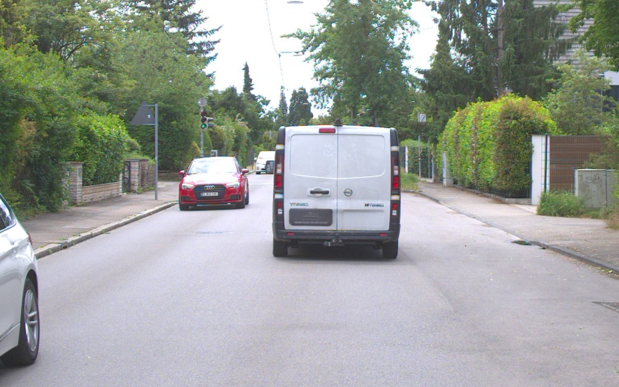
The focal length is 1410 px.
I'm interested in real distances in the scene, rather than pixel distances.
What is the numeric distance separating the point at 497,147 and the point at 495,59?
1665cm

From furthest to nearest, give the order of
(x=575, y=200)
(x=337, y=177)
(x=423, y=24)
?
1. (x=423, y=24)
2. (x=575, y=200)
3. (x=337, y=177)

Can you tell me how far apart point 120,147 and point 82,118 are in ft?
22.3

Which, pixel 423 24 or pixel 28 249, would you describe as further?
pixel 423 24

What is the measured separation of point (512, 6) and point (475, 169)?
15058 millimetres

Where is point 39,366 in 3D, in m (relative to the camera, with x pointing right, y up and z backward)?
(-1.97, -1.25, -10.33)

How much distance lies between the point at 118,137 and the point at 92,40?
16.8m

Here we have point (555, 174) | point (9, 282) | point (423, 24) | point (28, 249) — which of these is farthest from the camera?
point (423, 24)

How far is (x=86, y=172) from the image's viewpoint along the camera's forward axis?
33.3m

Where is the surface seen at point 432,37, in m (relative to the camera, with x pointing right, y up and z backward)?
(5.18, 6.52, -59.15)

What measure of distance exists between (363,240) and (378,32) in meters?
39.4

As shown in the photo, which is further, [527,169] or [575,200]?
[527,169]

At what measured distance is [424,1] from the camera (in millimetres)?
67013

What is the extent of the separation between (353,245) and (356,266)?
521 mm

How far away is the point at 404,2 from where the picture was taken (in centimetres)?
6706

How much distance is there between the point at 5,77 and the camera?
26402 mm

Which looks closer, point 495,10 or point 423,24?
point 423,24

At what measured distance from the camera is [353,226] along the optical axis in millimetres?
19506

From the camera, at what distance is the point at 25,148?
2821 centimetres

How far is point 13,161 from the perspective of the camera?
26673 millimetres

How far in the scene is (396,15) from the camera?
188 feet

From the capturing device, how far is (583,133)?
4532 centimetres

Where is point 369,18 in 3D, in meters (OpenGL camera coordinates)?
(2.43, 7.07, -57.17)
